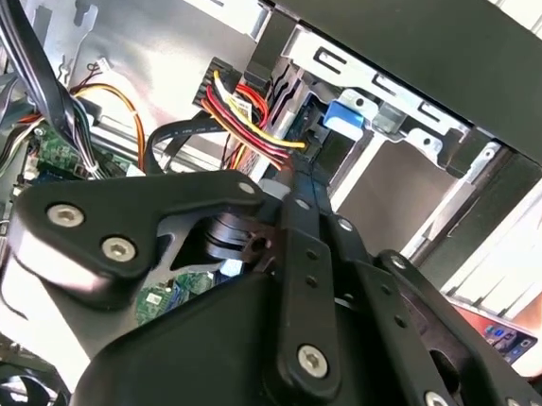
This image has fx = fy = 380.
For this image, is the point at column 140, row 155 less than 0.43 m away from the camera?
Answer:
Yes.
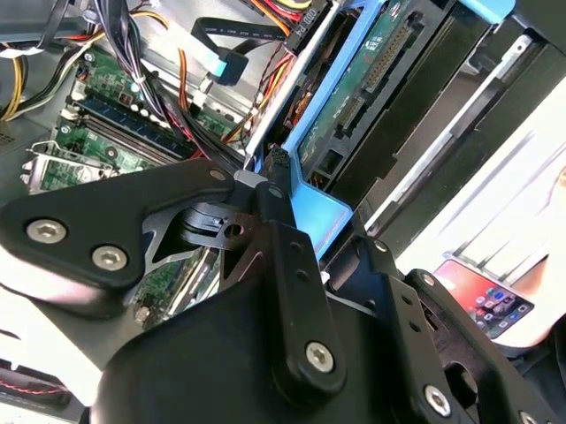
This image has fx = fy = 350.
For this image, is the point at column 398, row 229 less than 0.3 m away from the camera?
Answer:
Yes.
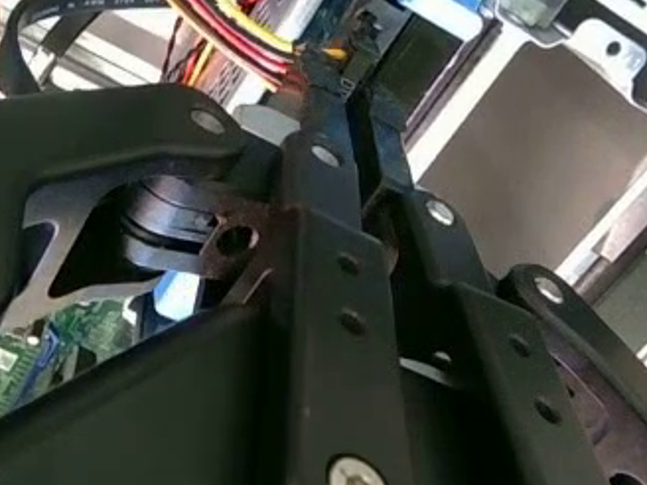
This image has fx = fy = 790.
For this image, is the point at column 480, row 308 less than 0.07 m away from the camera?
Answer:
No.
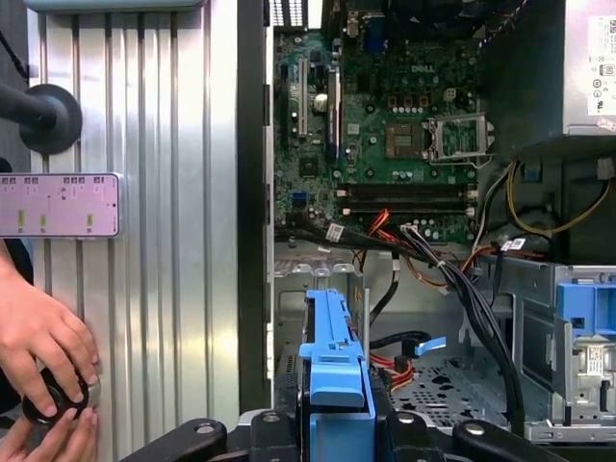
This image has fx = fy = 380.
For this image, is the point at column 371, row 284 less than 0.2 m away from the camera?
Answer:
No.
